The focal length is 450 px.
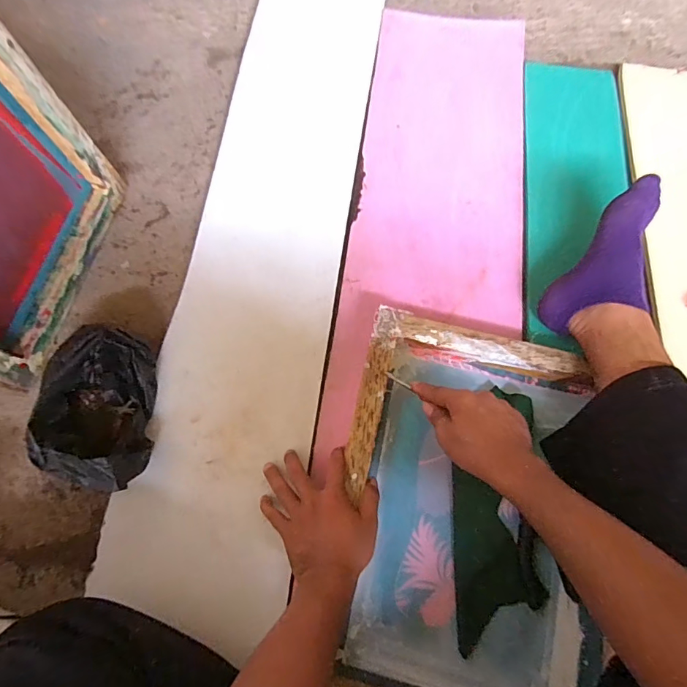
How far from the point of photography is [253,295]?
68.4cm

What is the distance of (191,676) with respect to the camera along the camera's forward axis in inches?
18.36

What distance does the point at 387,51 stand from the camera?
809 mm

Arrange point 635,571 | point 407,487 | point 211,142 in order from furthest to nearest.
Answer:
point 211,142, point 407,487, point 635,571

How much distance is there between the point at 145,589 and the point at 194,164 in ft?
2.078

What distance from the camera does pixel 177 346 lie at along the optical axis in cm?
65.2

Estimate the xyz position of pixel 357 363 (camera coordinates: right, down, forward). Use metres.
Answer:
(0.019, 0.028, 0.636)

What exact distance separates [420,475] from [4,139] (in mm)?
672

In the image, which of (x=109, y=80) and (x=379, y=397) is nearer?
(x=379, y=397)

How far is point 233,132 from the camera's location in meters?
0.762

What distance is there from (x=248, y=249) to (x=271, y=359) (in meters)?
0.180

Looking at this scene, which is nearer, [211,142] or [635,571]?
[635,571]

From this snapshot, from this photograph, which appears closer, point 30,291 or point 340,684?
point 340,684

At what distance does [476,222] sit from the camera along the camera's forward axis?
70.9cm

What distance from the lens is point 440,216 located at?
71.7cm

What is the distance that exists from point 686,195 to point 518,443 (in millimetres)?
571

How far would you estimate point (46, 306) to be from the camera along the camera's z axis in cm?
64.6

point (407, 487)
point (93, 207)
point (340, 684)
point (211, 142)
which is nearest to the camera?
point (340, 684)

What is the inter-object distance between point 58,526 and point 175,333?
0.291 m

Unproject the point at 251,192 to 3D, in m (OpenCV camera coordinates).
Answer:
(-0.149, -0.246, 0.736)

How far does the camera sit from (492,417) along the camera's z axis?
1.588 ft

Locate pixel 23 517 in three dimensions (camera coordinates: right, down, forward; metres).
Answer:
(-0.418, 0.228, 0.592)

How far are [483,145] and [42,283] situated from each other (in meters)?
0.720
